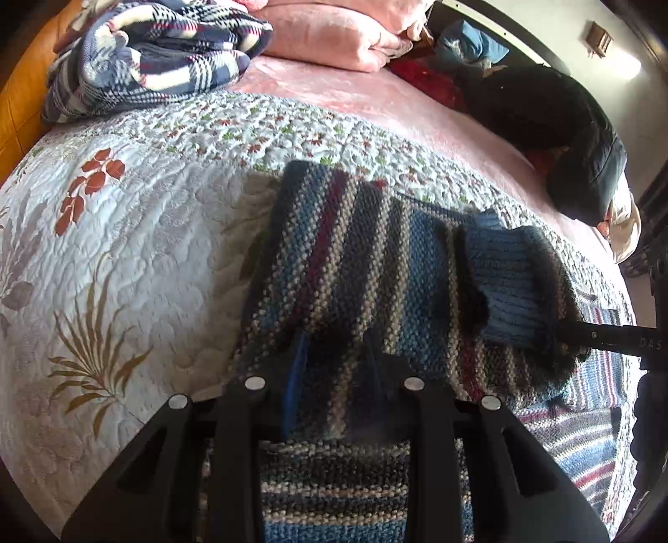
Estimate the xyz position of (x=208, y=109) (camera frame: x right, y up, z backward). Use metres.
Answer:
(-0.149, 0.192, -0.226)

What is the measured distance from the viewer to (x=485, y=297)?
0.501 feet

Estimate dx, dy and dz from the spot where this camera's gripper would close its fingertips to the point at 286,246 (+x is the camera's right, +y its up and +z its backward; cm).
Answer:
(-2.7, 5.0, -0.9)

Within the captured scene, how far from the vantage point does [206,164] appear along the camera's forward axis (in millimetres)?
183

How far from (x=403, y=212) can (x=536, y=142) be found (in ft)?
1.967

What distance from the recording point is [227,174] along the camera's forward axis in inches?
7.15

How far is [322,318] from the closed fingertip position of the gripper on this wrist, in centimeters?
1.4

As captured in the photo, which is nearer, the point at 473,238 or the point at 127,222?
the point at 127,222

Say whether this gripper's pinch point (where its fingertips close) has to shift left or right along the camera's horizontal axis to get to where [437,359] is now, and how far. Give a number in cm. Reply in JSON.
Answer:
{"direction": "right", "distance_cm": 6.0}

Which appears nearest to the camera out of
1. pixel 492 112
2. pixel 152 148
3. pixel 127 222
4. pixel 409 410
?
pixel 409 410

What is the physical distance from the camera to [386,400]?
0.073 metres

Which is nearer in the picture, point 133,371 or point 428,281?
point 133,371

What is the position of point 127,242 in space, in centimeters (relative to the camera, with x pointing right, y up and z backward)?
(-14.4, 2.2, -13.3)

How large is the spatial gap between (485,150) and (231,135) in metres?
0.447

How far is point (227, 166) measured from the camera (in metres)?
0.185

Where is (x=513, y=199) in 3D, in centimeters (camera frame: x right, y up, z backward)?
(27.1, 11.3, -31.0)

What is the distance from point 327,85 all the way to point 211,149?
0.877ft

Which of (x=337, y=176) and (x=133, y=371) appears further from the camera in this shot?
(x=337, y=176)

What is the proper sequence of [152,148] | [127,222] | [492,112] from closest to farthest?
[127,222] → [152,148] → [492,112]

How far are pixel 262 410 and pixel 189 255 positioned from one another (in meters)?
0.118

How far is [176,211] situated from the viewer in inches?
6.14

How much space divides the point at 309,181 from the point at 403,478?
0.187 meters

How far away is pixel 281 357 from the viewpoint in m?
0.095

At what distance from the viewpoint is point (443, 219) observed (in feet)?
0.662

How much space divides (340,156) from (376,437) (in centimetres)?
22.6

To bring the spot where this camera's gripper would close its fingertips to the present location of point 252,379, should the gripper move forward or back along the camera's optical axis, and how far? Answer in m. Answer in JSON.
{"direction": "back", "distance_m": 0.050}

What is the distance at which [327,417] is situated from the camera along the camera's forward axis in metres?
0.109
